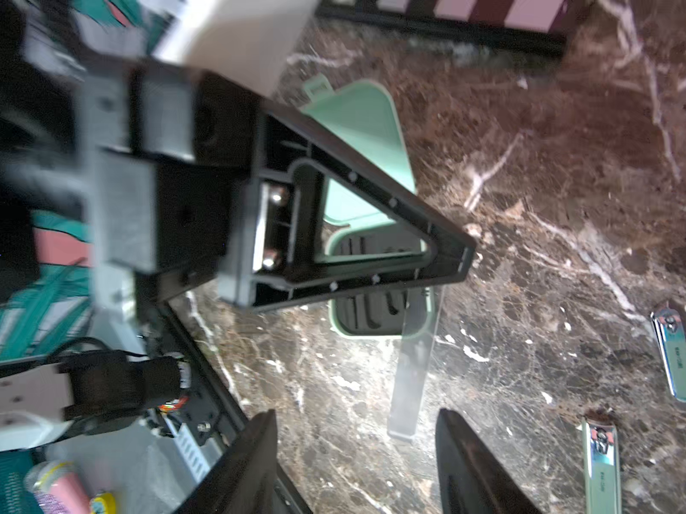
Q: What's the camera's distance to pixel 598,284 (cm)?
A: 20.9 cm.
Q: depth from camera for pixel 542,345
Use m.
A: 0.223 m.
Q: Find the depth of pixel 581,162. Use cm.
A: 22.0 cm.
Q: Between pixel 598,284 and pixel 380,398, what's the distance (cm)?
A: 20.5 cm.
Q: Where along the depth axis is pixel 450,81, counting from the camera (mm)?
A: 276 mm.
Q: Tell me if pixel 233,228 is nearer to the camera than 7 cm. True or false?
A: False.
